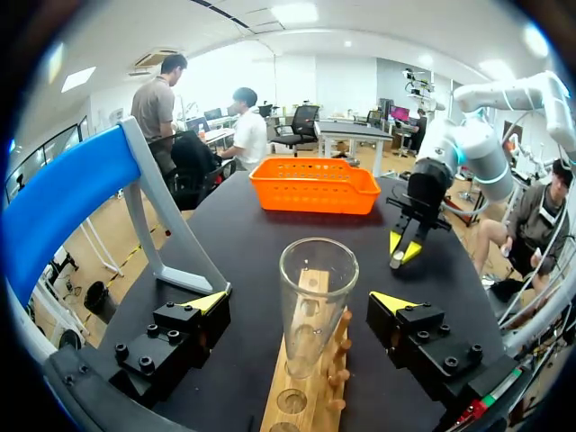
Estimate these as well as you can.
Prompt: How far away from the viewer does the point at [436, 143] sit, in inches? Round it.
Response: About 11 inches

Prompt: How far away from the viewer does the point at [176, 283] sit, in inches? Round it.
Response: About 11 inches

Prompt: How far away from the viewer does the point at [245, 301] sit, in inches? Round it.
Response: About 10 inches

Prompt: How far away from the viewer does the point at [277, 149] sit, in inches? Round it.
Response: About 142 inches

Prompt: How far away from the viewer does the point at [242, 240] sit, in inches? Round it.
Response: About 15 inches

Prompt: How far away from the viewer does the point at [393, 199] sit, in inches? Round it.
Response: About 13 inches

